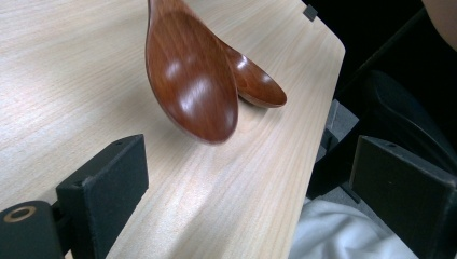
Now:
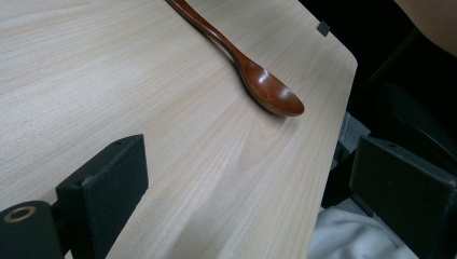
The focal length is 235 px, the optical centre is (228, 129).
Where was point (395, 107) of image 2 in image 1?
[382, 96]
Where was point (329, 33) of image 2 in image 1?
[316, 18]
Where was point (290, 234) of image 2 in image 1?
[269, 238]
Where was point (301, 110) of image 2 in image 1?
[283, 101]
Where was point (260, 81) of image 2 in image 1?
[239, 69]
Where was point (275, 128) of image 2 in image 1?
[255, 121]
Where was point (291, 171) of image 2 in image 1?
[272, 167]
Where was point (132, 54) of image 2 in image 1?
[86, 38]
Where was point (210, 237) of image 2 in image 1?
[176, 249]
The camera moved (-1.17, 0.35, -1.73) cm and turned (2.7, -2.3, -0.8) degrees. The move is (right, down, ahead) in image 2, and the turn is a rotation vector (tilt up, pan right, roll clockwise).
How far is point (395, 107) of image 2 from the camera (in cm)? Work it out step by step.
Match in image 1: (382, 96)
Lens distortion: small
Corrected for the turn = (382, 96) rotated by (-2.7, 2.3, 0.8) degrees = (395, 109)
Shift in y = 109 - 107 = 2 px, too small to triangulate
Depth ≈ 31.5 cm
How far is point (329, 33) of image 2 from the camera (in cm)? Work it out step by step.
Match in image 1: (316, 18)
Lens distortion: small
Corrected for the turn = (316, 18) rotated by (-2.7, 2.3, 0.8) degrees = (326, 31)
Shift in x = 326 - 329 = -3 px, too small to triangulate
Depth ≈ 40.5 cm
